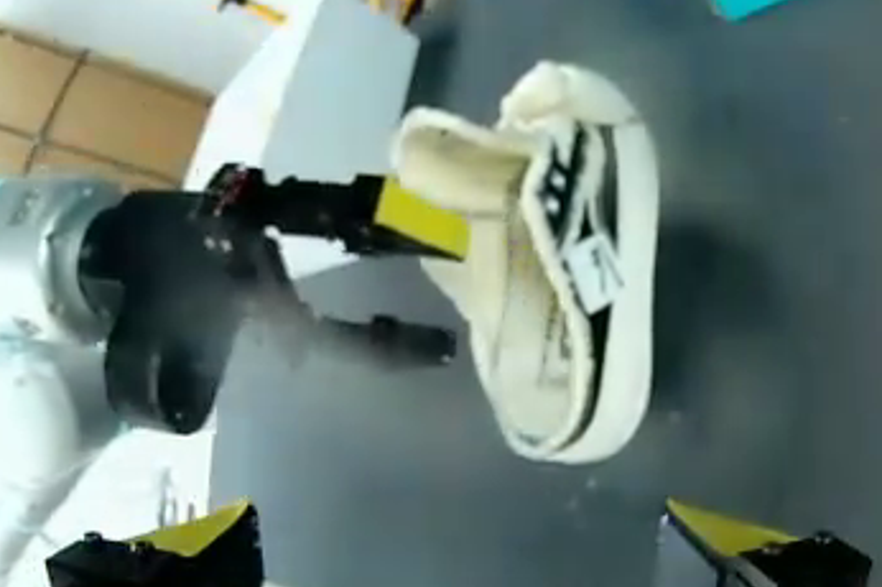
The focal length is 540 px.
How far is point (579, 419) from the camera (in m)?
0.256
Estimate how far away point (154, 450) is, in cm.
138.0
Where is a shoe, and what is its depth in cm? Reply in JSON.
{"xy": [564, 294], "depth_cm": 24.9}
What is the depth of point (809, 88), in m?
0.242
